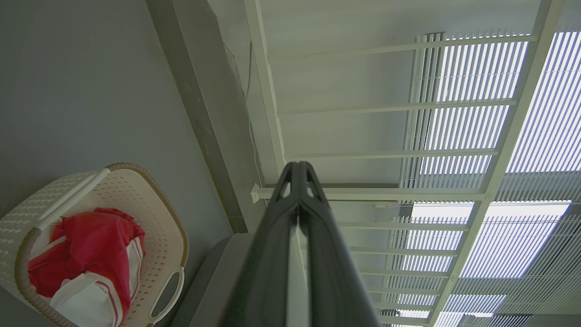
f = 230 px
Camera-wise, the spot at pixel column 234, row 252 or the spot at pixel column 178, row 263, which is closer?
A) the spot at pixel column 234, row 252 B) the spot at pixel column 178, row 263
B)
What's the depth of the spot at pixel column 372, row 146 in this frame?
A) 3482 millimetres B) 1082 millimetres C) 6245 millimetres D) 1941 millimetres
B)
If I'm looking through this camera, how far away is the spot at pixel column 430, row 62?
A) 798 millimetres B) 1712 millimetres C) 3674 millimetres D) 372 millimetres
A)
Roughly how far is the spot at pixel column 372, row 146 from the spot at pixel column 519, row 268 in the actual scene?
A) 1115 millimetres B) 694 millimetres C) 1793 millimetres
A)
